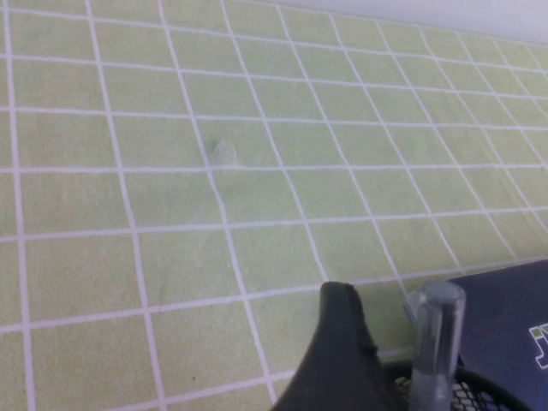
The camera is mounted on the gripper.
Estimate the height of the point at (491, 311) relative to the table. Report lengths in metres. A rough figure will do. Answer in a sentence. It's 0.03m up.
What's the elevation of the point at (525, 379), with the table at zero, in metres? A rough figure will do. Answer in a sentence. It's 0.03m up.
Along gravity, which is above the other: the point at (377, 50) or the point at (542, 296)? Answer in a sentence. The point at (542, 296) is higher.
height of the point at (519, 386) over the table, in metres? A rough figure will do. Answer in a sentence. It's 0.03m up.
